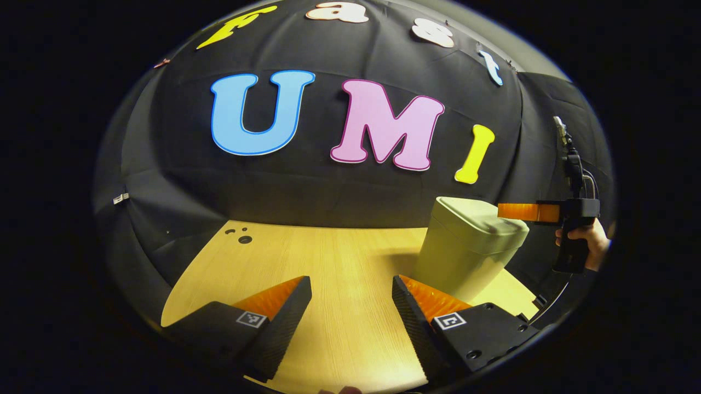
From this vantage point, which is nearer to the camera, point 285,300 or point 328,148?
point 285,300

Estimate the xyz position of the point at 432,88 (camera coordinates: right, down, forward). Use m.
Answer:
(0.294, -0.454, 0.455)

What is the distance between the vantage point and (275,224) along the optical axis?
2.209 ft

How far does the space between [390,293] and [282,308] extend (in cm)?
42.6

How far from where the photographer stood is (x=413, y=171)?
602 mm

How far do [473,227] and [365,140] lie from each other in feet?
1.373

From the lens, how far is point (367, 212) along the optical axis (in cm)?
68.0

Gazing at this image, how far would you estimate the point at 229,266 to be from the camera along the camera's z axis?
422mm

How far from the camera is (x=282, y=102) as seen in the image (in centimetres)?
41.3

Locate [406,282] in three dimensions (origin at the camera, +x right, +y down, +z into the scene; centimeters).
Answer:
(4.8, 8.0, 12.9)

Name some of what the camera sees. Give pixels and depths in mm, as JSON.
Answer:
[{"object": "wooden table", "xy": [339, 257], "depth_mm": 564}, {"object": "pale green bin", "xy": [465, 245], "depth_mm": 268}]

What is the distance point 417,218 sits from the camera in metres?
0.717

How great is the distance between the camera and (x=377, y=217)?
2.304ft

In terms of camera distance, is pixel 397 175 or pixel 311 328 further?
pixel 397 175

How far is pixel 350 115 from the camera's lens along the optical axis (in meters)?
0.472

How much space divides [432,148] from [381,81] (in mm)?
319

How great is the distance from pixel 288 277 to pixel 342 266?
17.4 cm

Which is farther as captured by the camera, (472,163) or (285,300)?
(472,163)
